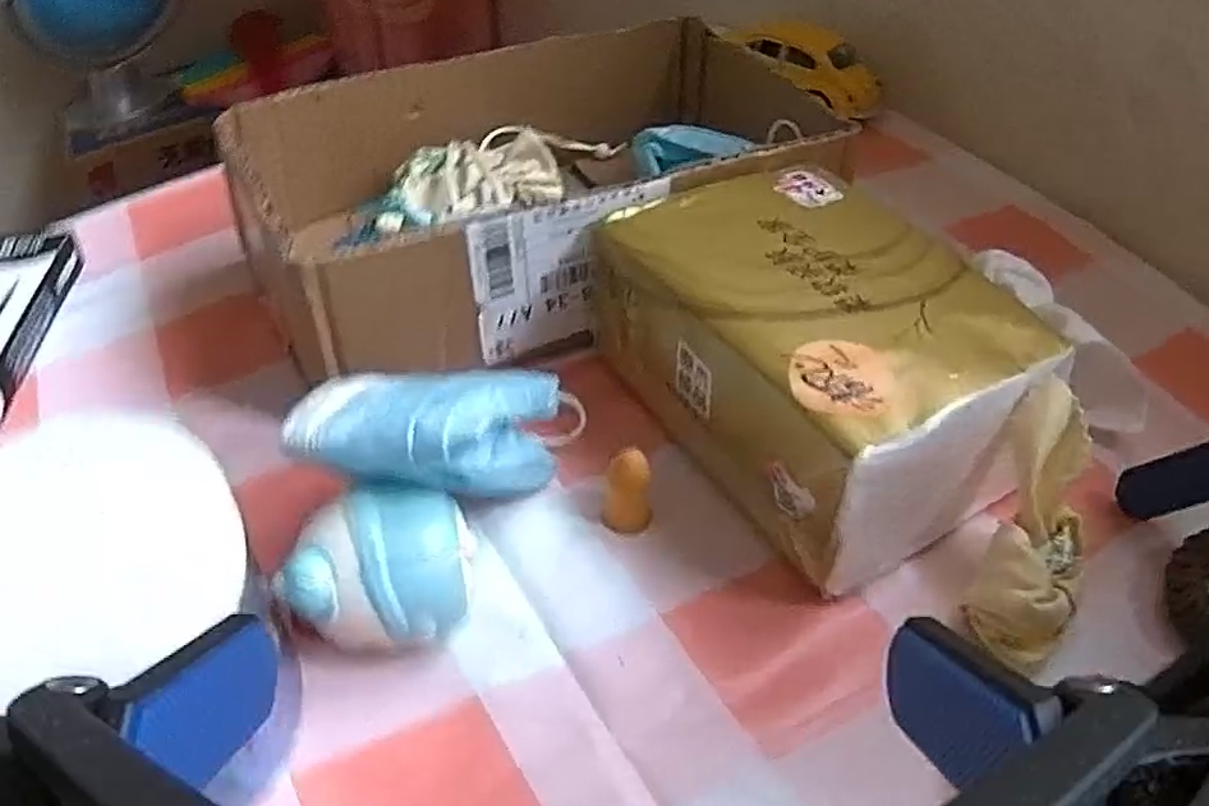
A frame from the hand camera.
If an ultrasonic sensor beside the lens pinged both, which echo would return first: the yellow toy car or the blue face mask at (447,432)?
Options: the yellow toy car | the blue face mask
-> the blue face mask
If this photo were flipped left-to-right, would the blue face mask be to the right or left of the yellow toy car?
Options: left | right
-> right
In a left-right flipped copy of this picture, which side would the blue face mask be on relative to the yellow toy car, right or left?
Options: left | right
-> right
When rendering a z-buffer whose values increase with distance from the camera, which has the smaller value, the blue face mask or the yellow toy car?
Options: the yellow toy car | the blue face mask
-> the blue face mask
